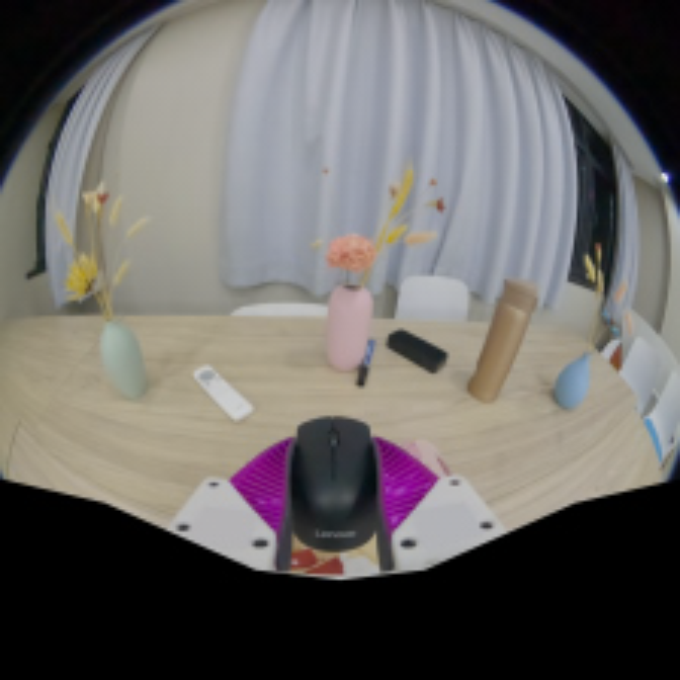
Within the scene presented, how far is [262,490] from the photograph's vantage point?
0.297 ft

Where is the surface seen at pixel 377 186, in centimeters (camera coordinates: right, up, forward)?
(12.8, 52.1, 79.7)

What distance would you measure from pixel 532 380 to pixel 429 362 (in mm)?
270

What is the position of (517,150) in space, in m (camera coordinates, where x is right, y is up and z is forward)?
(0.762, 0.811, 0.700)

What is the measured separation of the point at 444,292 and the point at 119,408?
113.1 cm

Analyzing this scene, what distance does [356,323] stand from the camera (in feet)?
1.360

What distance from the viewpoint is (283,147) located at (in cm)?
71.9

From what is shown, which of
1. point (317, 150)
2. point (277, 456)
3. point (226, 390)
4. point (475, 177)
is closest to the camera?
point (277, 456)

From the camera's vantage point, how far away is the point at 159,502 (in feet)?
0.673

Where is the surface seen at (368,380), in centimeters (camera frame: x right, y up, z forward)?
(4.8, -7.2, 44.9)

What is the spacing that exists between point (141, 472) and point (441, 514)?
349 millimetres

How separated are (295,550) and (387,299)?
3.399 ft

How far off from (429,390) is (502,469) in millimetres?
192

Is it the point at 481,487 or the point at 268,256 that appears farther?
the point at 268,256

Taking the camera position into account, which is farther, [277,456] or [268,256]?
[268,256]

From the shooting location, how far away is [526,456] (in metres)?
0.303

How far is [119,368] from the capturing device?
0.285 metres

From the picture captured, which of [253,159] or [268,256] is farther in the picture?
[268,256]

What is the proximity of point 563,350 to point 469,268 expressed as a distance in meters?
0.573

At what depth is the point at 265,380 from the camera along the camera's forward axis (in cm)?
42.5

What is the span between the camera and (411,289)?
1004mm

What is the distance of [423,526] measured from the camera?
66 millimetres

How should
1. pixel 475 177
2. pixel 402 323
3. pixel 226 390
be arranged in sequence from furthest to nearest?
1. pixel 475 177
2. pixel 402 323
3. pixel 226 390
